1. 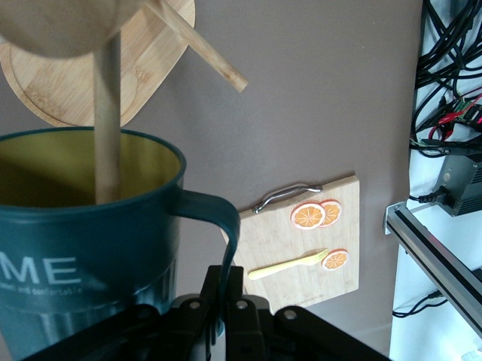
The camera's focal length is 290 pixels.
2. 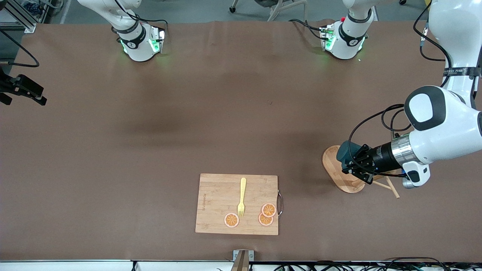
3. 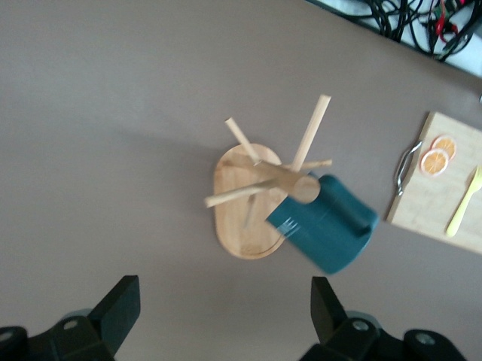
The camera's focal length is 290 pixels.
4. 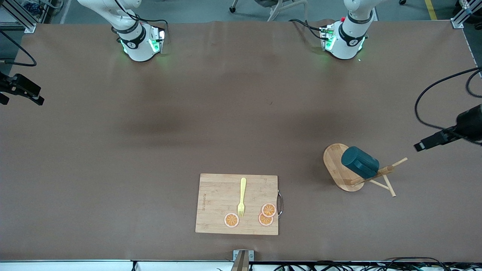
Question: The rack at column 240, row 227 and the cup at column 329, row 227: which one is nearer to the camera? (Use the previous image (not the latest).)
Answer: The cup

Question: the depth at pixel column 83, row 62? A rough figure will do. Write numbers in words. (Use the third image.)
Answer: Four hundred sixty-five millimetres

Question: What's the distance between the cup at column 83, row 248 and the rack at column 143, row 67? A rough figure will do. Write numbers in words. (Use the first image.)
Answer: Two hundred seventy millimetres

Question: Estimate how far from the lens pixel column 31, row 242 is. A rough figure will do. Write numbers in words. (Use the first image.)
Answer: Eighty-five millimetres

